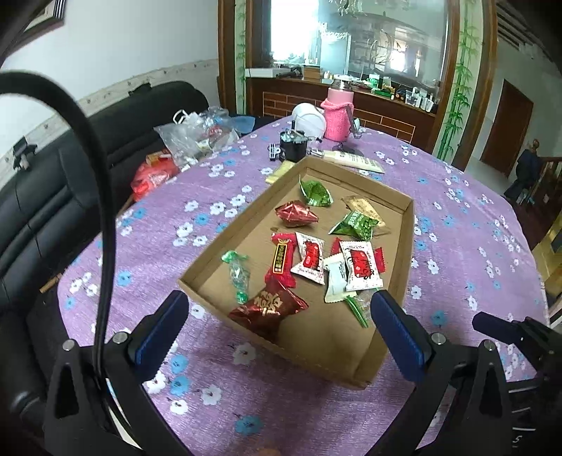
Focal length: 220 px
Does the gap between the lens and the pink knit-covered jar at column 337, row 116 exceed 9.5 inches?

yes

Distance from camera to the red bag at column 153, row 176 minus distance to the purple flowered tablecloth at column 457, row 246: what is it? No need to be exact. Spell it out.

twenty inches

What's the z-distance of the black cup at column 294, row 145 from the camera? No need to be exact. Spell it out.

sixteen inches

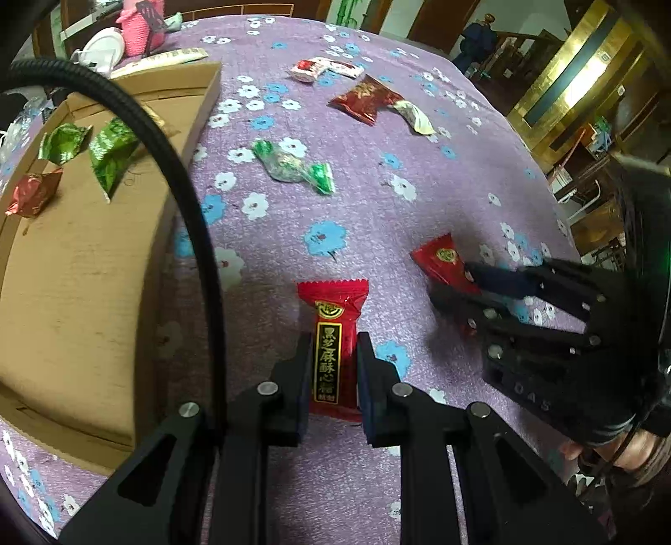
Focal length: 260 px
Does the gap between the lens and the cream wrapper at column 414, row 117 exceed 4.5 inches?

yes

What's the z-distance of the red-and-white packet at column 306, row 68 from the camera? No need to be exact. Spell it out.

nine inches

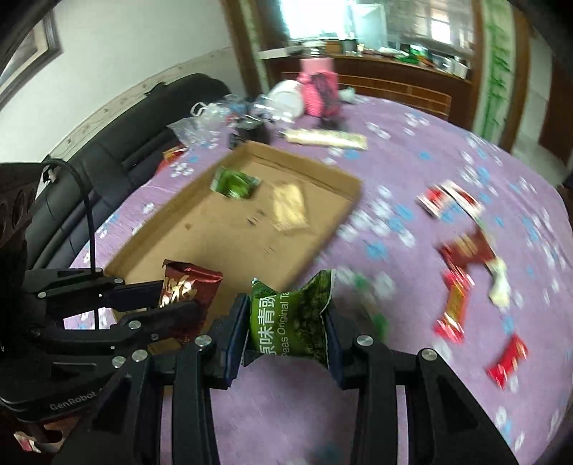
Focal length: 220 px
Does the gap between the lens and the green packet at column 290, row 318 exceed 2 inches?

yes

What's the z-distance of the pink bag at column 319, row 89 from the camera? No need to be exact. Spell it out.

thirteen inches

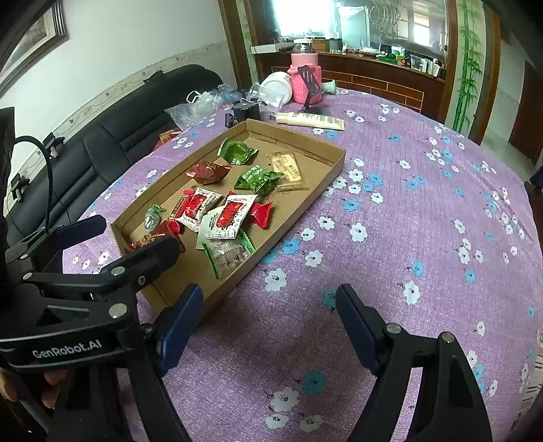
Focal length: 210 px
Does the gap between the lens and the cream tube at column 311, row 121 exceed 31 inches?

no

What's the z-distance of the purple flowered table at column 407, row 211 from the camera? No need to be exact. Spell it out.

nine inches

